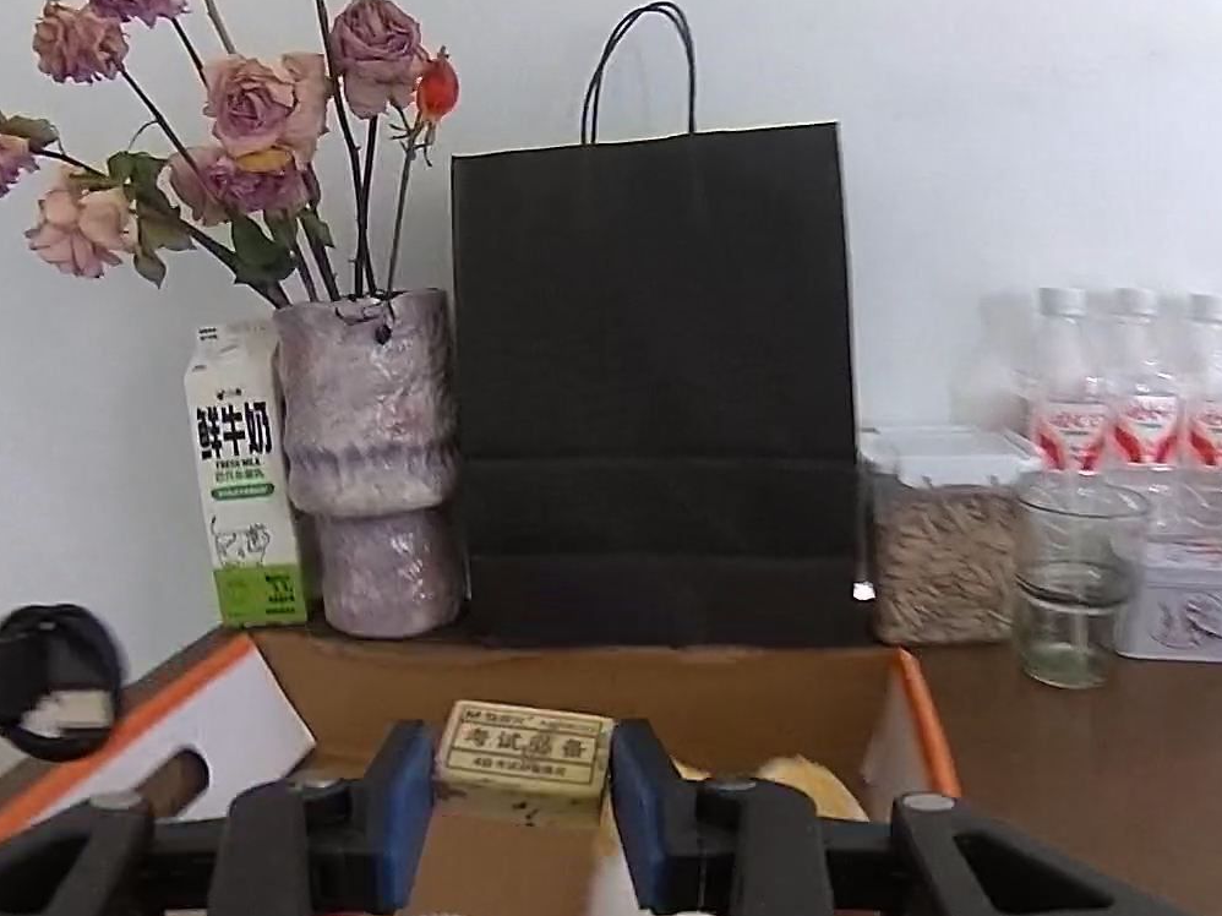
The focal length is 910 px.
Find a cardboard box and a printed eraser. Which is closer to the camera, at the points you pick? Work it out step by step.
Cardboard box: at (914, 720), depth ≈ 32.7 cm
Printed eraser: at (524, 747), depth ≈ 14.3 cm
Compare the depths: 14.3 < 32.7
Closer: printed eraser
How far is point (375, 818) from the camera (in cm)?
10.0
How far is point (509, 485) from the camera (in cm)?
59.3
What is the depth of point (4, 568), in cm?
90.5
